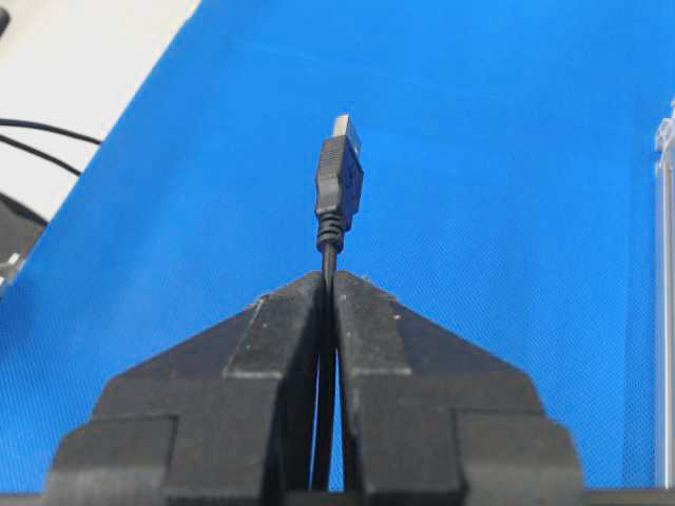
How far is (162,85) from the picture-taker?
328mm

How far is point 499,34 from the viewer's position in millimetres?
344

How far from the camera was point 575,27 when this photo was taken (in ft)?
1.133

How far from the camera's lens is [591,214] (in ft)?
0.911

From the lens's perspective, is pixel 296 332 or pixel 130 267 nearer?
pixel 296 332

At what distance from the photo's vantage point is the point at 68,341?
24.9cm

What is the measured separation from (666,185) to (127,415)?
248 mm

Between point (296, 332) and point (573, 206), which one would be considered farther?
point (573, 206)

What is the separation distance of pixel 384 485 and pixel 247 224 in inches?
8.68

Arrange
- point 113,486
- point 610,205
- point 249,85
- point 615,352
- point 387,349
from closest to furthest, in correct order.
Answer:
1. point 113,486
2. point 387,349
3. point 615,352
4. point 610,205
5. point 249,85

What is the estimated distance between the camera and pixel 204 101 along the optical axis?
0.321m

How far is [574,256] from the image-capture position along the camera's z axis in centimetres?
26.6

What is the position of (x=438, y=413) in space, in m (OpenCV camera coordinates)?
(0.011, 0.016, 0.074)

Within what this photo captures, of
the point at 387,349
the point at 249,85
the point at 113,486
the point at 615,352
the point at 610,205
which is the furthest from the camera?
the point at 249,85

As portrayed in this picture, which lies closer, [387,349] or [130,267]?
[387,349]

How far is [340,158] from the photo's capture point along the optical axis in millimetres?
168

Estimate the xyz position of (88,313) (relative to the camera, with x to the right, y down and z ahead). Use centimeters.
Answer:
(-9.2, 1.9, 25.6)

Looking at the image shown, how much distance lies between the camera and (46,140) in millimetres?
350

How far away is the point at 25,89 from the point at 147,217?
0.490 feet

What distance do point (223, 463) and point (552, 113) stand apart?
0.282 meters

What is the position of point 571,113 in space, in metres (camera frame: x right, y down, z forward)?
(0.108, -0.068, 0.311)

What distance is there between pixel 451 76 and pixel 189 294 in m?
0.165

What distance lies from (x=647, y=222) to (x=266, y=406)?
242 millimetres
